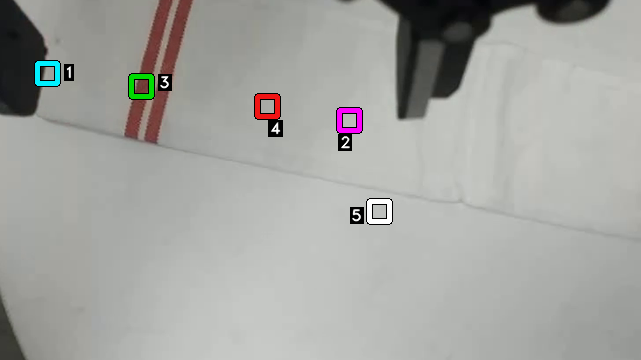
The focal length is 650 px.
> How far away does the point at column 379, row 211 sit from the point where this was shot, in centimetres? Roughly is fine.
Approximately 52 cm.
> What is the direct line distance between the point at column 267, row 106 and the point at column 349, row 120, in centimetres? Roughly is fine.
Approximately 7 cm.
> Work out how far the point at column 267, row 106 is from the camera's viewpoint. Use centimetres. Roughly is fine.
Approximately 52 cm.
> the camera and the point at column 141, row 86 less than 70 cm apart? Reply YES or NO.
YES.
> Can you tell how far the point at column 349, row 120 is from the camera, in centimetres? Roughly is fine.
Approximately 53 cm.
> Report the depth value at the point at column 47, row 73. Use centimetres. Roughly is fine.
Approximately 50 cm.
